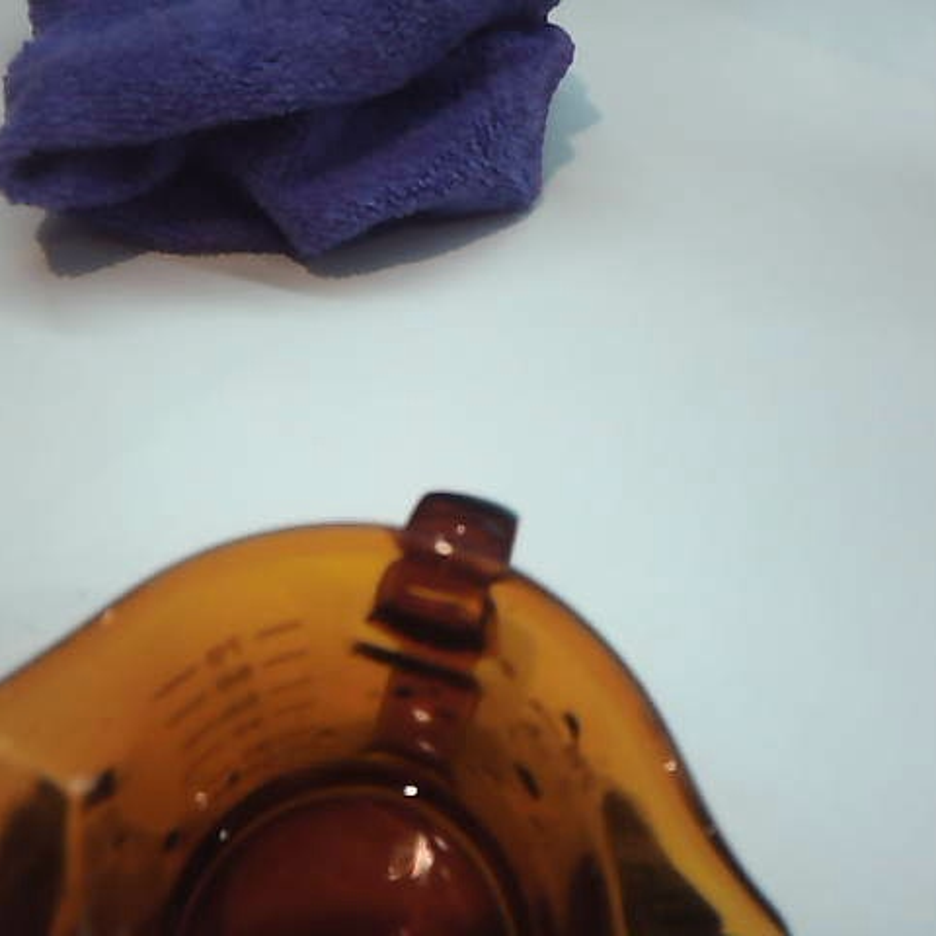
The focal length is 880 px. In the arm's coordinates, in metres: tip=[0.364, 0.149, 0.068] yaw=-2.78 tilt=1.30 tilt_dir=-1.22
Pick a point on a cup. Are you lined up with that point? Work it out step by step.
Cup: pixel (348, 780)
Where the gripper would land if lowered vertically: (336, 894)
Offset right in the picture ≈ 0.000 m
Offset up in the picture ≈ 0.015 m
Picture right, in the arm's axes = (cos(yaw), sin(yaw)) = (cos(-2.78), sin(-2.78)) = (-0.935, -0.354)
Picture up, in the arm's axes = (-sin(yaw), cos(yaw)) = (0.354, -0.935)
Move = offset right * picture right + offset up * picture up = 0.000 * (-0.935, -0.354) + 0.015 * (0.354, -0.935) = (0.005, -0.014) m
Target = tip + move = (0.364, 0.149) + (0.005, -0.014) = (0.369, 0.135) m
Distance to move = sqrt(0.005^2 + (-0.014)^2) = 0.015 m
Lined up (within 0.02 m)? 0.015 < 0.02, so yes
